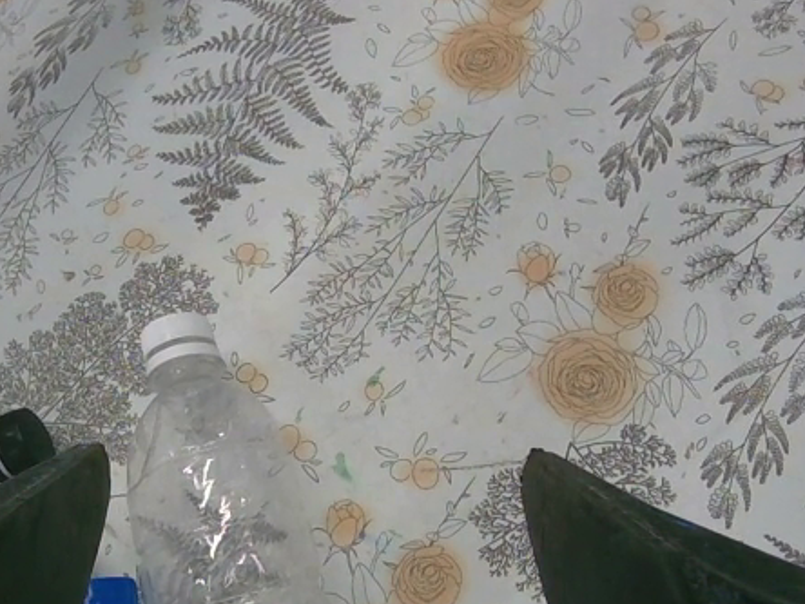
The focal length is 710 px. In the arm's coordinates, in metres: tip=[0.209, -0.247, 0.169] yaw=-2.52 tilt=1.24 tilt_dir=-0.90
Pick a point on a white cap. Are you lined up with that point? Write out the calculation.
White cap: at (174, 336)
Spot straight below the gripper: (378, 553)
Gap right in the picture ≈ -0.074 m
Gap up in the picture ≈ 0.080 m
Picture right, in the arm's axes = (cos(yaw), sin(yaw)) = (cos(-2.52), sin(-2.52)) = (-0.813, -0.582)
Picture up, in the arm's axes = (-sin(yaw), cos(yaw)) = (0.582, -0.813)
Move = gap right * picture right + gap up * picture up = -0.074 * (-0.813, -0.582) + 0.080 * (0.582, -0.813) = (0.107, -0.022) m
New position = tip + move = (0.209, -0.247) + (0.107, -0.022) = (0.316, -0.269) m
Length of the move = sqrt(0.107^2 + (-0.022)^2) = 0.109 m
Lined up (within 0.02 m)? 0.109 >= 0.02, so no
